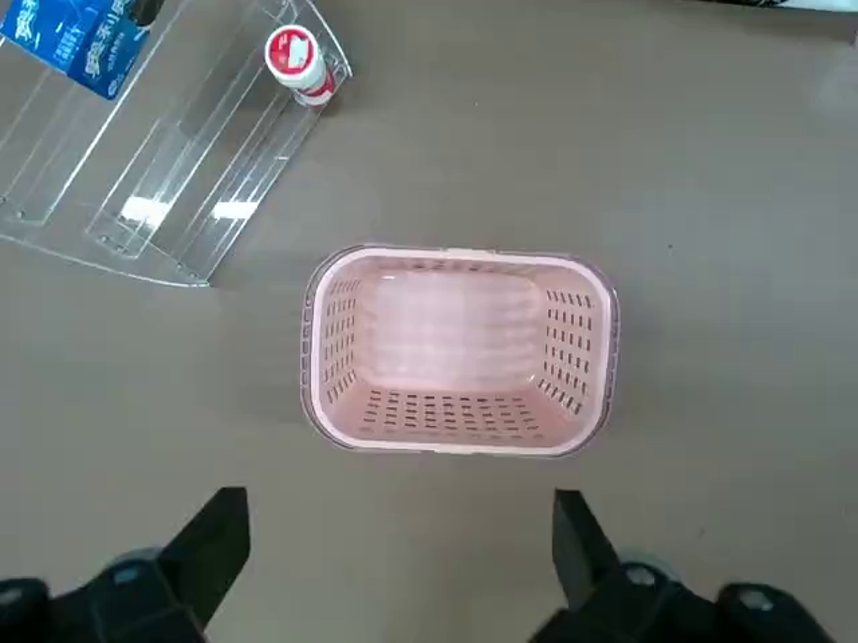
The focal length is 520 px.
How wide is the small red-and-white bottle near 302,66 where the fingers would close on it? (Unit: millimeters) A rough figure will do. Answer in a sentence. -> The small red-and-white bottle near 302,66 has a width of 53 millimeters.
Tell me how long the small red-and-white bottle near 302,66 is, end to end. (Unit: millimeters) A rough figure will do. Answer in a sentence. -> The span of the small red-and-white bottle near 302,66 along its longest direction is 86 millimeters.
